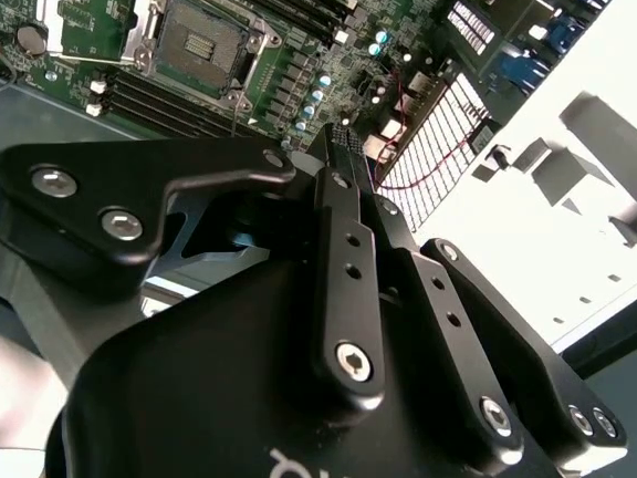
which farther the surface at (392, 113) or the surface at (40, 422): The surface at (40, 422)
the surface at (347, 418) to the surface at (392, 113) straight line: 290 millimetres
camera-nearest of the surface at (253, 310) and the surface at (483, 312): The surface at (253, 310)
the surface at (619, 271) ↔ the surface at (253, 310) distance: 517 millimetres
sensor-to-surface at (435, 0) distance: 294 millimetres
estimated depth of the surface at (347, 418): 66 millimetres
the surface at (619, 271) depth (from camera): 474 millimetres
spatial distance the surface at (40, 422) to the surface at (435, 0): 505 millimetres
